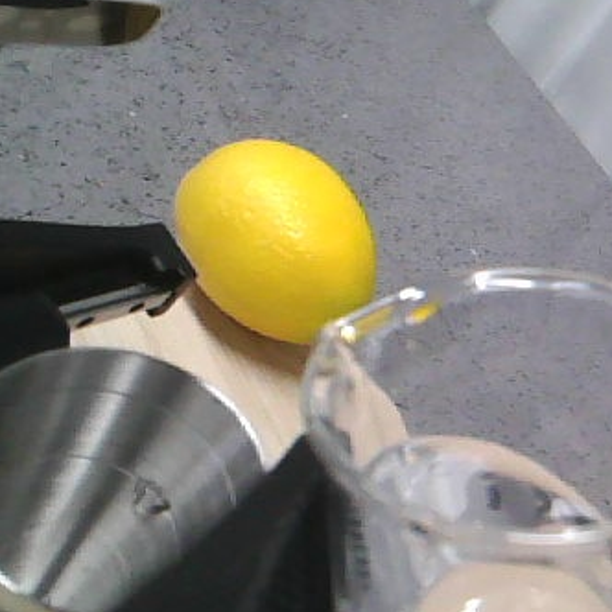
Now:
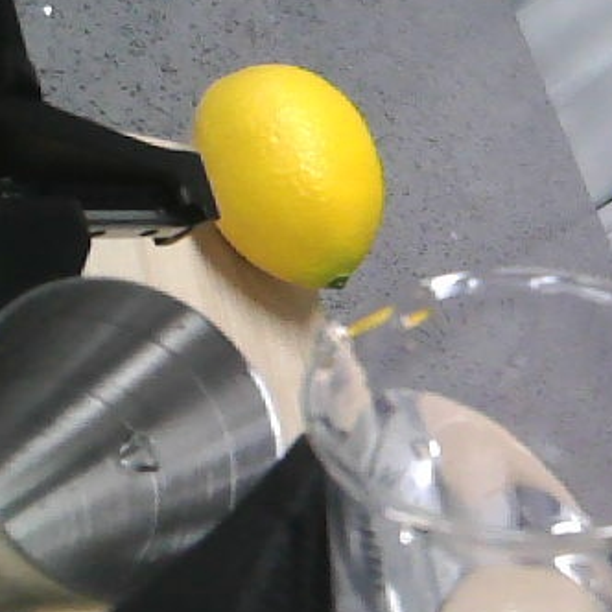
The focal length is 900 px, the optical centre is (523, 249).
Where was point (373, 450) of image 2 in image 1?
moved
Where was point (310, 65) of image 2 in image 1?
[289, 131]
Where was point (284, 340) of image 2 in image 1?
hidden
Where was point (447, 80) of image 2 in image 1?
[431, 105]
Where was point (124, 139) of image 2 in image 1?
moved
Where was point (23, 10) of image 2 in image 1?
out of view
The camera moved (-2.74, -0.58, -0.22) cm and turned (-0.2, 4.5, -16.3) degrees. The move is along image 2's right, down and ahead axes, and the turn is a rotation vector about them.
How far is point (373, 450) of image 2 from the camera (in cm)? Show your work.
Match in image 1: it moved, so can't triangulate
Depth by eye ≈ 11.6 cm
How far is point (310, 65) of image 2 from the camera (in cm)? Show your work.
Match in image 1: (289, 131)
Lens distortion: small
Corrected for the turn = (289, 131) rotated by (0.2, -4.5, 16.3) degrees = (257, 53)
Disparity in x = 257 - 310 = -53 px
Pixels from centre = 257 - 523 = -266 px
Depth = (focal length × move right - pixels from centre × move ahead) / disparity = (900 × (-2.74) - (-266) × (-0.22)) / (-53) = (-2466 - 58.52) / (-53) = -2524.52 / (-53) = 47.6 cm
